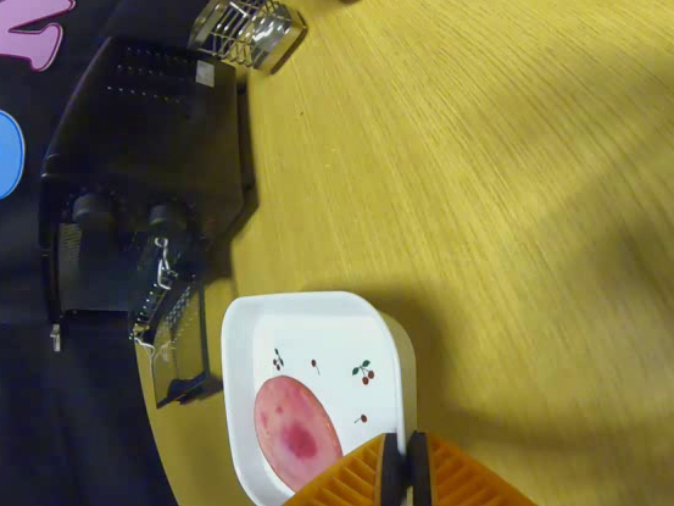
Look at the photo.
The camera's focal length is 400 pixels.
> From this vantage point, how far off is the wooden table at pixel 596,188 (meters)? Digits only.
0.125
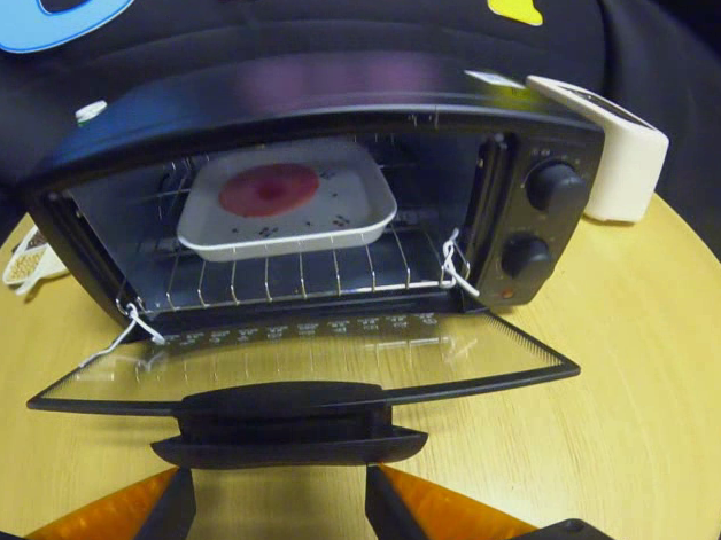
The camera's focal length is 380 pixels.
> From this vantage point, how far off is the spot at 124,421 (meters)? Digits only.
0.216
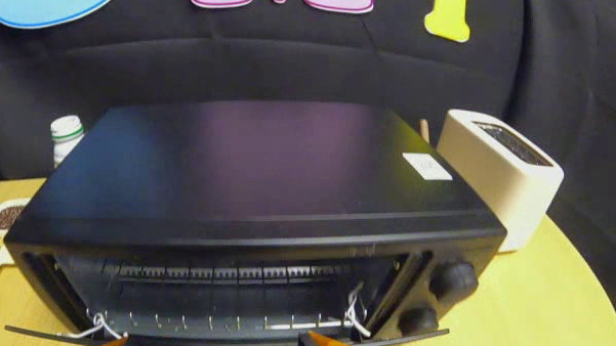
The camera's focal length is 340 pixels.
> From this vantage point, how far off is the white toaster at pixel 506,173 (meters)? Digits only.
0.408
